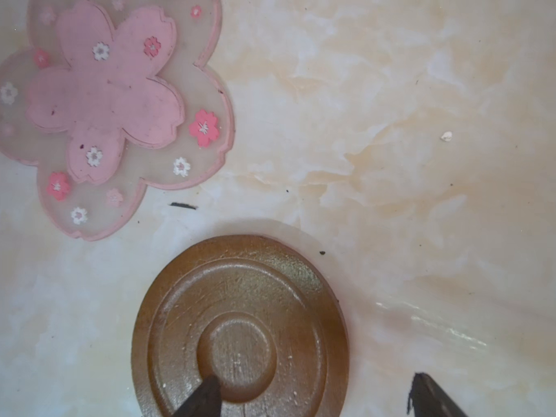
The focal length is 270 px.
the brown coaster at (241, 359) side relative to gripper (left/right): left
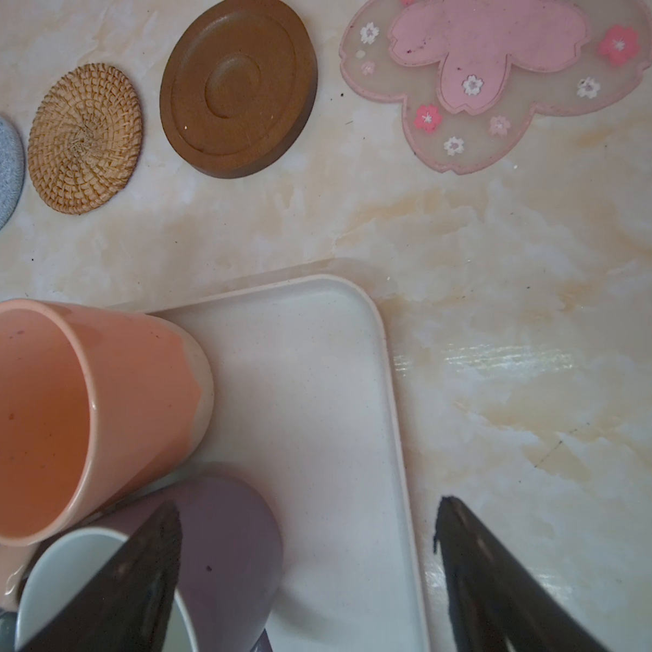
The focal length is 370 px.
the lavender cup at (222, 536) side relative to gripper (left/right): left
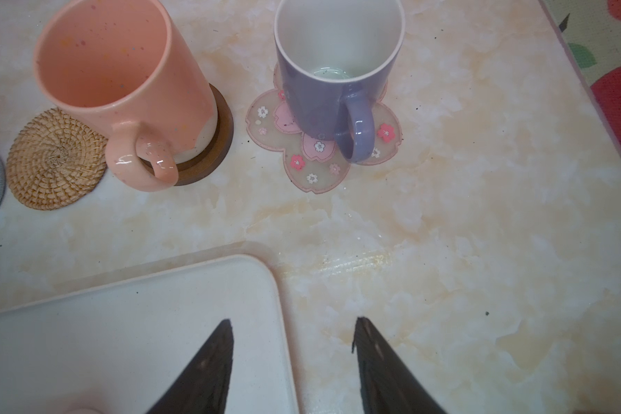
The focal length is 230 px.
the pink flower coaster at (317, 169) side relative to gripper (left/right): right
